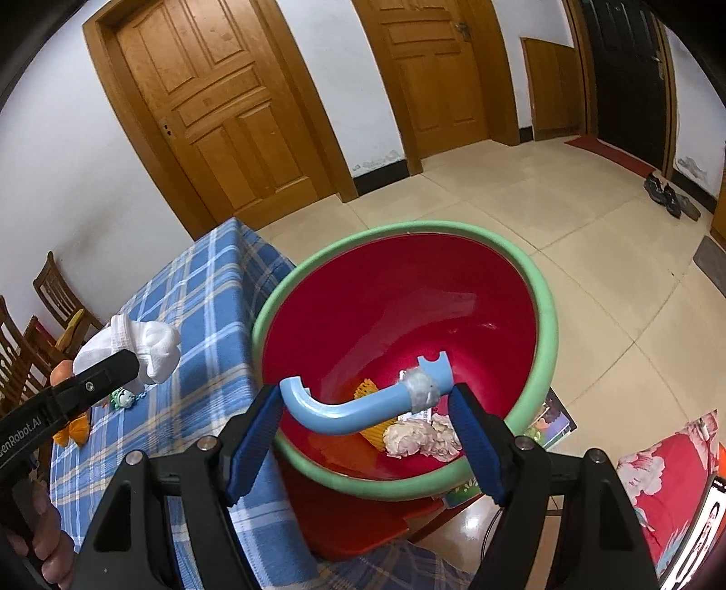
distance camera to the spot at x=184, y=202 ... 1.23 m.
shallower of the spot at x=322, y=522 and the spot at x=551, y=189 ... The spot at x=322, y=522.
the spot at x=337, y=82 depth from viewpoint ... 1.04 m.
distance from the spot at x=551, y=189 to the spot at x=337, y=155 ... 1.16 m.
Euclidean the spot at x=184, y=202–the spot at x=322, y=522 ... 1.64 m.
